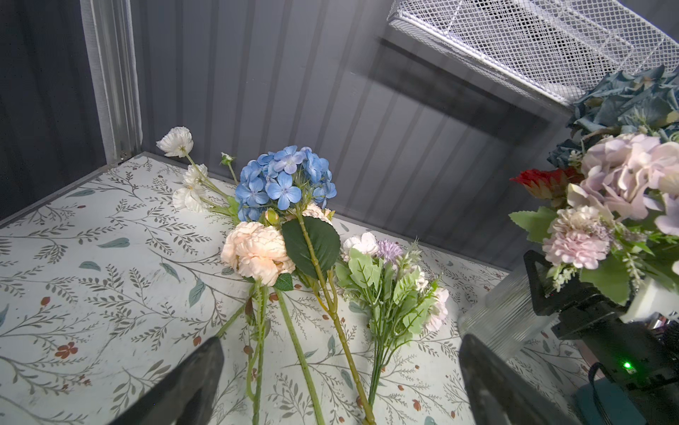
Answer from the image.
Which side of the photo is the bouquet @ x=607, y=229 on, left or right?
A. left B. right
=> B
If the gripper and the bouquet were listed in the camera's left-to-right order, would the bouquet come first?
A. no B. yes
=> A
